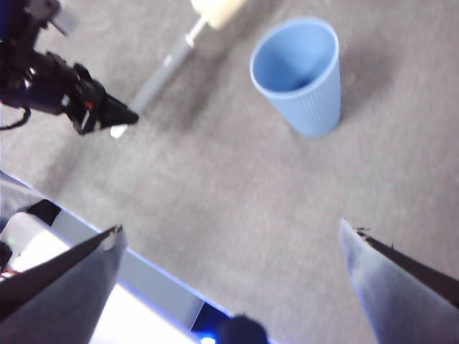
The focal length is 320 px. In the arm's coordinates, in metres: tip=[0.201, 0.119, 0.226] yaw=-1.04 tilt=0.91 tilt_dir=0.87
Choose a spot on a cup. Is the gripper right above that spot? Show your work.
Cup: pixel (298, 74)
Going straight down, the gripper lands at: (320, 293)
Error right in the picture ≈ 0.009 m, after correcting for the viewing angle (in raw pixels, the point is left of the landing spot)
Error up in the picture ≈ 0.227 m
Picture right, in the arm's axes = (cos(yaw), sin(yaw)) = (cos(-1.04), sin(-1.04)) = (0.506, -0.862)
Picture up, in the arm's axes = (-sin(yaw), cos(yaw)) = (0.862, 0.506)
Move = error right × picture right + error up × picture up = 0.009 × (0.506, -0.862) + 0.227 × (0.862, 0.506) = (0.200, 0.107) m
Goal = tip + move = (0.201, 0.119) + (0.200, 0.107) = (0.401, 0.226) m
Distance to move = √(0.200² + 0.107²) = 0.227 m
Lined up (within 0.02 m)? 0.227 ≥ 0.02, so no
